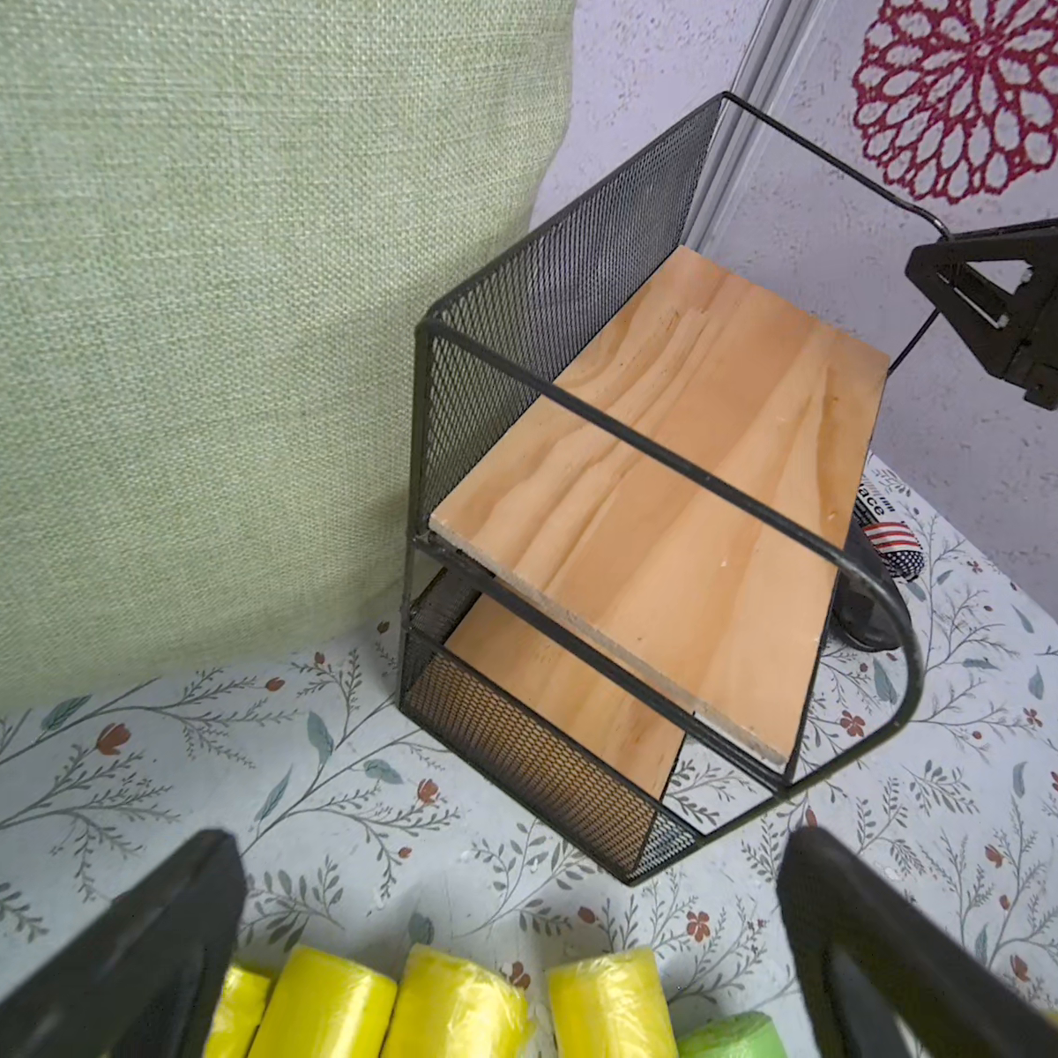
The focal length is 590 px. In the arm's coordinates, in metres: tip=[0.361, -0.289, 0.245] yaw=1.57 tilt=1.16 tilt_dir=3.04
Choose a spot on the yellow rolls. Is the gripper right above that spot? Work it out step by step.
Yellow rolls: pixel (454, 1004)
Where the gripper would land: (415, 966)
Gap right in the picture ≈ 0.017 m
Gap up in the picture ≈ -0.013 m
Picture right, in the arm's axes = (cos(yaw), sin(yaw)) = (cos(1.57), sin(1.57)) = (0.001, 1.000)
Picture up, in the arm's axes = (-sin(yaw), cos(yaw)) = (-1.000, 0.001)
Move = gap right * picture right + gap up * picture up = 0.017 * (0.001, 1.000) + (-0.013) * (-1.000, 0.001) = (0.013, 0.017) m
Goal = tip + move = (0.361, -0.289) + (0.013, 0.017) = (0.374, -0.272) m
Length of the move = sqrt(0.013^2 + 0.017^2) = 0.021 m
Lined up (within 0.02 m)? 0.021 >= 0.02, so no
